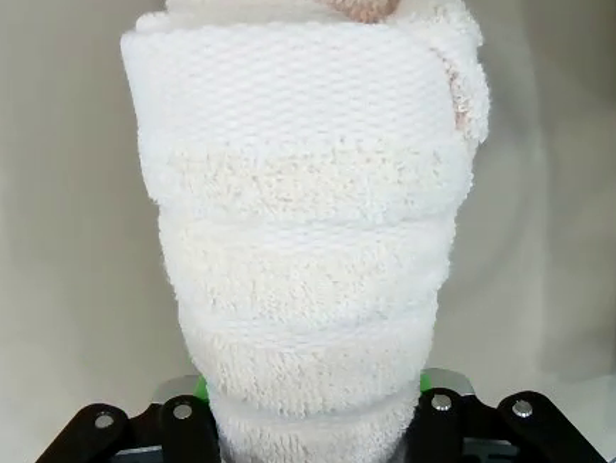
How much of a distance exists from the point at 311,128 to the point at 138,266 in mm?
101

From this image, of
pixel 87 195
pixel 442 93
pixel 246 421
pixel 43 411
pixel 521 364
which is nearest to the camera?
pixel 442 93

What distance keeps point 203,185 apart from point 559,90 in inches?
5.53

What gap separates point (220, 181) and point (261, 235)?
11 mm

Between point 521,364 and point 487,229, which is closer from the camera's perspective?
point 487,229

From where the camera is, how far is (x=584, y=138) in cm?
17.1

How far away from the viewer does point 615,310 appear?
0.681 ft

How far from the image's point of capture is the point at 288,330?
8.8cm

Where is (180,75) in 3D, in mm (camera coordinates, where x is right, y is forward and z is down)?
(-19, 74, -23)

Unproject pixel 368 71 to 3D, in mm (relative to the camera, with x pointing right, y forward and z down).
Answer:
(9, 71, -23)

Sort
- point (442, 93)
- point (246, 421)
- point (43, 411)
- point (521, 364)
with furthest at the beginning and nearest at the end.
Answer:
point (521, 364) → point (43, 411) → point (246, 421) → point (442, 93)

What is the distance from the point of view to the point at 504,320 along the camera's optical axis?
19.3cm

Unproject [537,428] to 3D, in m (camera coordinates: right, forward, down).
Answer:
(0.048, 0.095, 0.042)

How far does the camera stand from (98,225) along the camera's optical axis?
0.485ft

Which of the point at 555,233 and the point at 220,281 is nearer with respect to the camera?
the point at 220,281

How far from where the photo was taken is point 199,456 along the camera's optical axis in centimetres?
9.1

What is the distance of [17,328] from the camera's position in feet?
0.506

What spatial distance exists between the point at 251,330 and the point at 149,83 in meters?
0.045

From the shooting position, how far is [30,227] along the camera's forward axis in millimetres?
144

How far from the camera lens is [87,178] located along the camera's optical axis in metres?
0.142

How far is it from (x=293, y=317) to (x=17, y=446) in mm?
159

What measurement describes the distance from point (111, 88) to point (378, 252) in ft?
0.311

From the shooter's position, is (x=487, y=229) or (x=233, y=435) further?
(x=487, y=229)
